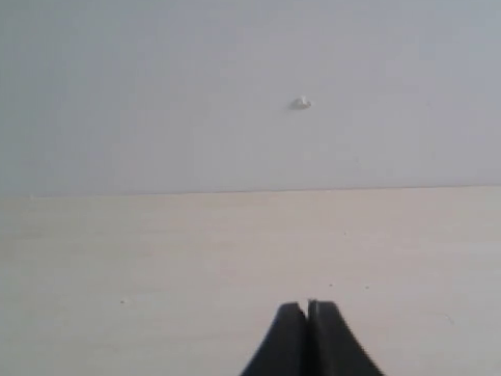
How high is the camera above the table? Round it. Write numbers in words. thirty-one centimetres
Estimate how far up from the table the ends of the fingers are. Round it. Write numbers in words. twenty-two centimetres
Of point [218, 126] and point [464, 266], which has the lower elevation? point [464, 266]
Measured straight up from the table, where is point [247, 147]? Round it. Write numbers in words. seven centimetres
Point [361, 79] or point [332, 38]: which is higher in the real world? point [332, 38]
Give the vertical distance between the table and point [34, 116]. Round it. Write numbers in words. eleven centimetres
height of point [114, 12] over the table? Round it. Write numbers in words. twenty-three centimetres
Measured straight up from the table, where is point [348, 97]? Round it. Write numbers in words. thirteen centimetres
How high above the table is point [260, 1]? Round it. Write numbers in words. twenty-four centimetres
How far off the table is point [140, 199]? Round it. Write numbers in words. zero centimetres
